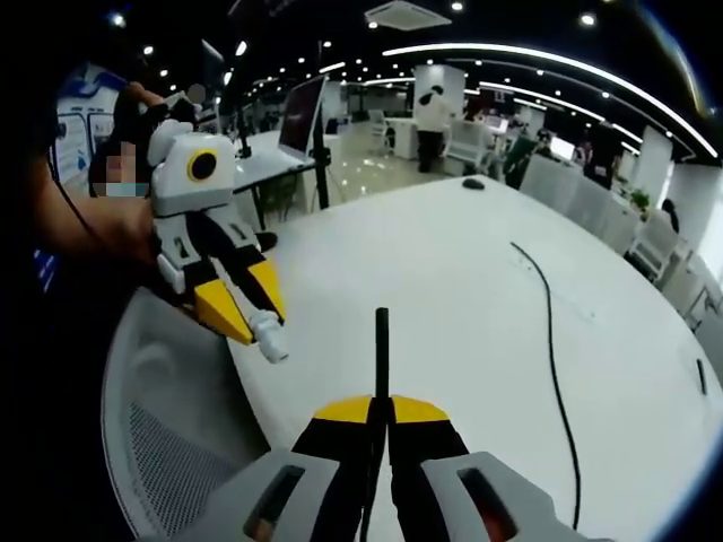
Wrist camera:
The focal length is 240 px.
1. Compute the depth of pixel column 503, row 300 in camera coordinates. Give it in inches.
Approx. 16 in
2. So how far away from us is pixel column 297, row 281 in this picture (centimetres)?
Approx. 44 cm
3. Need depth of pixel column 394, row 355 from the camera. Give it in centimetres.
Approx. 33 cm
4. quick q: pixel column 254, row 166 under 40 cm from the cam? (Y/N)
N
